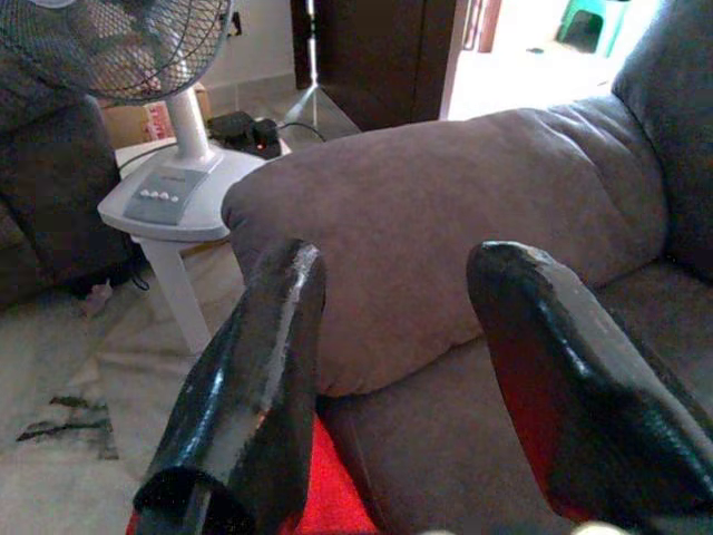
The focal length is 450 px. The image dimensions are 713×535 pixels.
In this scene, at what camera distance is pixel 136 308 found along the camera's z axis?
3.454 ft

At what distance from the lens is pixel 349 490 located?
345 mm

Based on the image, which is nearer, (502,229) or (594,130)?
(502,229)

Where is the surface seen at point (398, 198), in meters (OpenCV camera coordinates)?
(0.037, -0.060, 0.447)

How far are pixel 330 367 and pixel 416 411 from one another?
93mm

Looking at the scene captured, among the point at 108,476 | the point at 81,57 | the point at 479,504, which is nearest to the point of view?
the point at 479,504

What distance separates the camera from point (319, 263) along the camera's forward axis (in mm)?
95

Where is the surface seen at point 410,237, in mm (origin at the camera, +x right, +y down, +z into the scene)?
(48, -20, 432)

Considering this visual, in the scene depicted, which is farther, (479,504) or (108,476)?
(108,476)

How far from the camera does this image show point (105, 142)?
0.887 m

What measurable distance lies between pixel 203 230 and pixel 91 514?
515mm

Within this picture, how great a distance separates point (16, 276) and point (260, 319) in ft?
3.647

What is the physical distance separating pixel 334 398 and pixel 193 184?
1.566ft

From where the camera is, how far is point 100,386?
35.70 inches

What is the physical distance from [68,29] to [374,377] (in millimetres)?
529

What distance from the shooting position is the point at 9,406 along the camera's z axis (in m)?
0.876

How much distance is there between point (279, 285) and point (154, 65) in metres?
0.592

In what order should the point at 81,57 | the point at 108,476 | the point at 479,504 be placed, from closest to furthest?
the point at 479,504 → the point at 81,57 → the point at 108,476

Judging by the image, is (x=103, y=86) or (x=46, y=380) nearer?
(x=103, y=86)

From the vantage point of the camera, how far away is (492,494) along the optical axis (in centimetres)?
36.8

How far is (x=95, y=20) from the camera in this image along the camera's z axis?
0.514 m

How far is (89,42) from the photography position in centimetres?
53.7

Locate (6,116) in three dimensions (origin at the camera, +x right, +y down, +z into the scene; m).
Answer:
(-0.601, -0.241, 0.761)
